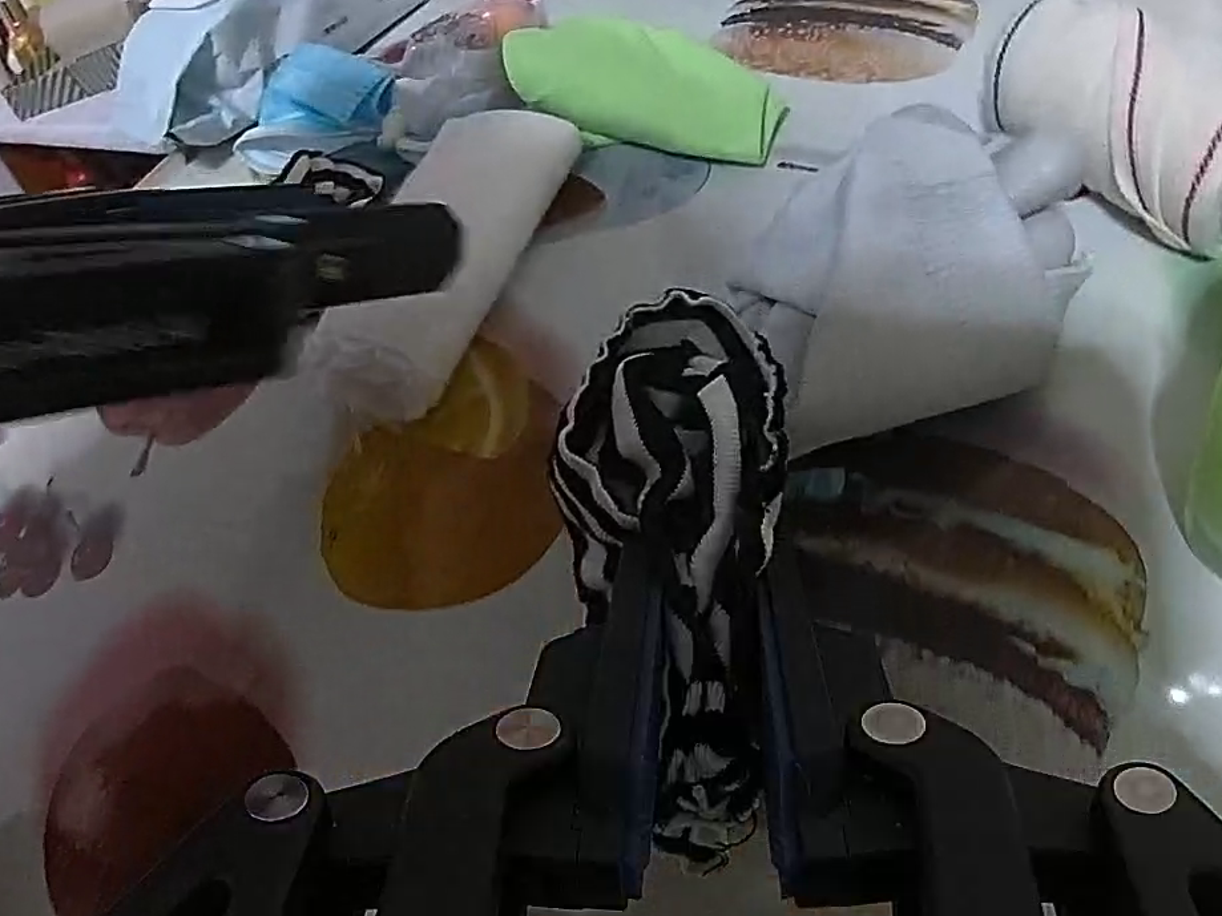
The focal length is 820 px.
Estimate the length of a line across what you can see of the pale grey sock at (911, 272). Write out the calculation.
True span ≈ 5.4 cm
Endpoints: (838, 160), (994, 397)
Apparent span = √((994 − 838)² + (397 − 160)²) = 284 px
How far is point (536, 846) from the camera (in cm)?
6.5
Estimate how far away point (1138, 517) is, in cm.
13.6
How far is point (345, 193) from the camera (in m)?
0.234
